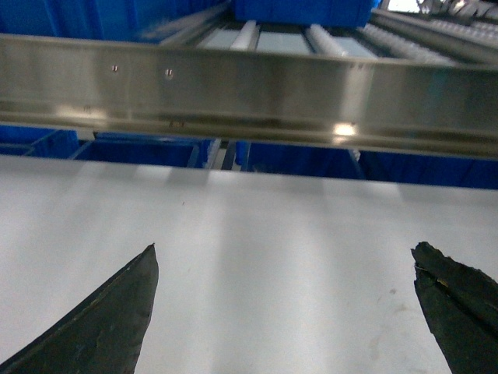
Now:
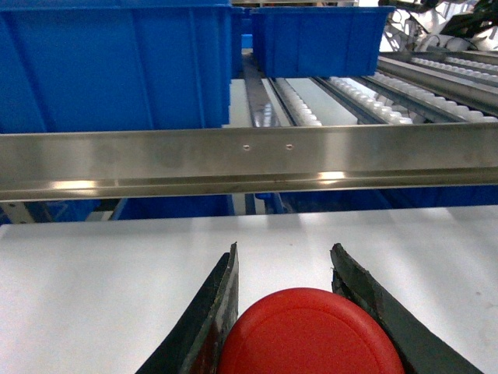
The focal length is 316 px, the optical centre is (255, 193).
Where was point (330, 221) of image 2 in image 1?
[243, 183]
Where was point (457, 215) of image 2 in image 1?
[407, 194]
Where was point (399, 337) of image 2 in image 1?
on the gripper
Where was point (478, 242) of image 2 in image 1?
[419, 229]
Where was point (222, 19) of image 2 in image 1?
out of view
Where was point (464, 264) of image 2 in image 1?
[390, 253]
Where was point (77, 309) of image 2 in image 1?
out of view
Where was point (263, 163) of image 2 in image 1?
[138, 93]
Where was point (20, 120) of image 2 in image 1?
out of view
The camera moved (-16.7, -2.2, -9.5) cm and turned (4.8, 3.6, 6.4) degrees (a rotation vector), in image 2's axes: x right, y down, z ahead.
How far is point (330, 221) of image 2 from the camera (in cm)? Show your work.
In image 1: (243, 183)
Lens distortion: small
Without the rotation = (243, 183) rotated by (-4.8, -3.6, -6.4) degrees = (223, 212)
Parallax in x = 223 - 330 = -107 px
Pixels from centre = 223 - 255 = -32 px
Depth = (focal length * move right - pixels from centre * move ahead) / parallax = (316 * (-16.7) - (-32) * (-9.5)) / (-107) = (-5277.2 - 304) / (-107) = -5581.2 / (-107) = 52.2 cm
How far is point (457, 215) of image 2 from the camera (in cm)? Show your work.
In image 1: (407, 194)
Lens distortion: small
Without the rotation = (407, 194) rotated by (-4.8, -3.6, -6.4) degrees = (384, 205)
Parallax in x = 384 - 457 = -73 px
Pixels from centre = 384 - 255 = 129 px
Depth = (focal length * move right - pixels from centre * move ahead) / parallax = (316 * (-16.7) - 129 * (-9.5)) / (-73) = (-5277.2 - (-1225.5)) / (-73) = -4051.7 / (-73) = 55.5 cm
